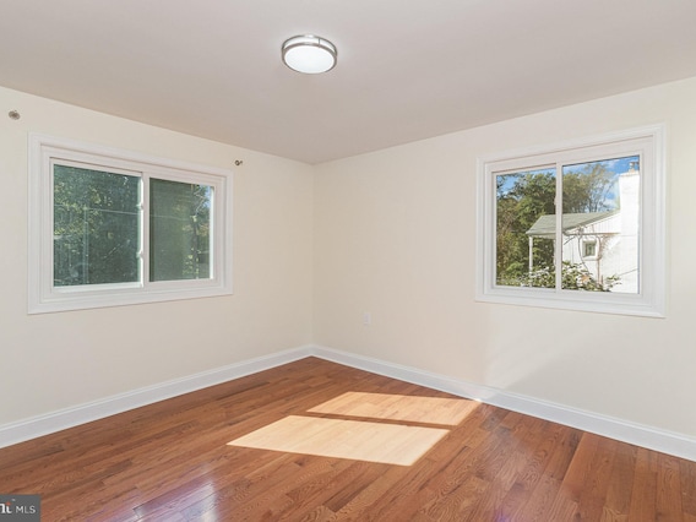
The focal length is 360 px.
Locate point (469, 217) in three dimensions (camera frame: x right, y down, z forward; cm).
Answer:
(108, -39, 321)

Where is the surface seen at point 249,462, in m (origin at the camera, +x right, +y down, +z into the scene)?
(-0.61, 1.24, 2.23)

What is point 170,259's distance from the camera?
337cm

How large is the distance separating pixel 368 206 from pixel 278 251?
115cm

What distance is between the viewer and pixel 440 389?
11.1ft

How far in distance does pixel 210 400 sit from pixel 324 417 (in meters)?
1.07

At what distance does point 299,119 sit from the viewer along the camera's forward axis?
2951mm

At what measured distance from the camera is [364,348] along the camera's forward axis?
4.04 metres

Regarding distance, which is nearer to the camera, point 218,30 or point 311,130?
point 218,30

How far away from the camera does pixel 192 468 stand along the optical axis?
2.15 m

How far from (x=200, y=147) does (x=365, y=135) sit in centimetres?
157

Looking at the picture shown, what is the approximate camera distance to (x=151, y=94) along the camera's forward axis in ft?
8.19

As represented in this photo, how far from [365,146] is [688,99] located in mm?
2441

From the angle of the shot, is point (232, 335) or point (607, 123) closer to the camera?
point (607, 123)

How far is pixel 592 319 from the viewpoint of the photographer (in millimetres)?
2610

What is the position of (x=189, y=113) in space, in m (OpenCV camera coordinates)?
(-1.24, -1.15, 2.83)

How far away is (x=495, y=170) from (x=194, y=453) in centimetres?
313

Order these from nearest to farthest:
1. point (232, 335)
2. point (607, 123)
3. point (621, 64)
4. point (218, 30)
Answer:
point (218, 30) → point (621, 64) → point (607, 123) → point (232, 335)

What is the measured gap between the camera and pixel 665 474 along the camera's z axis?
6.87ft

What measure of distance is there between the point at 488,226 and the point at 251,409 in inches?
99.7

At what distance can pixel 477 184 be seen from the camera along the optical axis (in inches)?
124

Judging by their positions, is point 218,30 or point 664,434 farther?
point 664,434

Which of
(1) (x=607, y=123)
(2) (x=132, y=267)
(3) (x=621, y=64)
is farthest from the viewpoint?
(2) (x=132, y=267)
